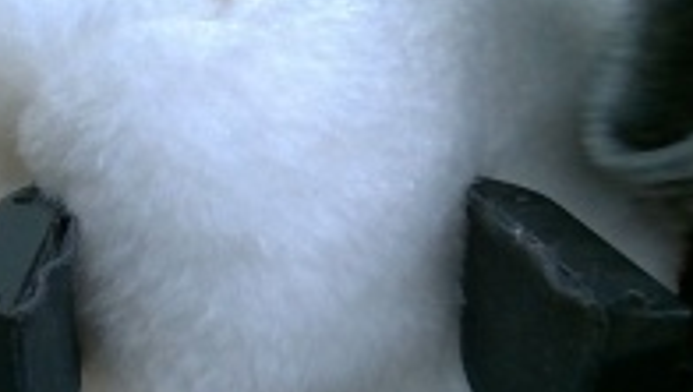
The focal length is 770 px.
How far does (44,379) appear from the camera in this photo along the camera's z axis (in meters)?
0.073

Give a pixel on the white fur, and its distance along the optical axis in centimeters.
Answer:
(274, 188), 8.6 centimeters

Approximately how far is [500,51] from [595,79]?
0.014 metres

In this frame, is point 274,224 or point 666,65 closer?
point 274,224

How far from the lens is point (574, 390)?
73mm

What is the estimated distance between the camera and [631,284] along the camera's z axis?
7.5 centimetres

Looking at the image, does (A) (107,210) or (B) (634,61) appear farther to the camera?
(B) (634,61)

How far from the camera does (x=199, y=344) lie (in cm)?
8.4

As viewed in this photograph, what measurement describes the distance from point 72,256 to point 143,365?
0.015 m

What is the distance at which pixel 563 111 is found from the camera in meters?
0.106

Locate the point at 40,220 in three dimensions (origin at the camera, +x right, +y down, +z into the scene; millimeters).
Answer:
(-35, 3, 83)

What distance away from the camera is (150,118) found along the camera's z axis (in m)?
0.086

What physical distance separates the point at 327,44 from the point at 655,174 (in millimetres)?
54

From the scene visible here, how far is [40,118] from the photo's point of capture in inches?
3.46

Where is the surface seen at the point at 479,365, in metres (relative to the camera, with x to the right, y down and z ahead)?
(0.015, 0.020, 0.092)

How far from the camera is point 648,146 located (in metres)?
0.113
